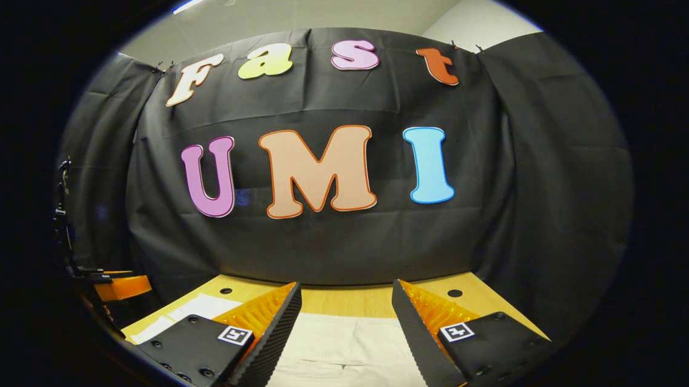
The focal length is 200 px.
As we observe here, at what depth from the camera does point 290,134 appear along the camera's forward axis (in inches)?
21.14

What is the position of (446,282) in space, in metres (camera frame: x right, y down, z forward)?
(0.353, 0.341, 0.536)

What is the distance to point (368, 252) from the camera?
22.09 inches

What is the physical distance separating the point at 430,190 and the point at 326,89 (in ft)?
1.617

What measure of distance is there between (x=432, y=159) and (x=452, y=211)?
20.5 centimetres

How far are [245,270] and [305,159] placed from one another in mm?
486

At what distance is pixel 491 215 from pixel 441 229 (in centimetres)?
23.5

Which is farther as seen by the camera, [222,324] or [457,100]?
[457,100]

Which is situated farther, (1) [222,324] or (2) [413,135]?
(2) [413,135]

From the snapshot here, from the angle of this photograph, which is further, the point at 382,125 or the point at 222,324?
the point at 382,125

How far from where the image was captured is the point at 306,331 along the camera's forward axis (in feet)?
1.138

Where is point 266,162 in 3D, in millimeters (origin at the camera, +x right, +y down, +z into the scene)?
(-232, -105, 541)

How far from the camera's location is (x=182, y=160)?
50.2 centimetres

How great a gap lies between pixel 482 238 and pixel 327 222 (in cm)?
57.8

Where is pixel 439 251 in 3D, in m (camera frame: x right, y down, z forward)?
(0.318, 0.218, 0.567)

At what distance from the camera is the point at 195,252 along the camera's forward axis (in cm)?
58.7

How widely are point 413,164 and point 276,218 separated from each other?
0.457 m

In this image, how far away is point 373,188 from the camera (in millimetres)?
559

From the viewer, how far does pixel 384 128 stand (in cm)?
55.2

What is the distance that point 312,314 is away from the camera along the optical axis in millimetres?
420

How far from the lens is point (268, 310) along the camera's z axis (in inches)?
3.76
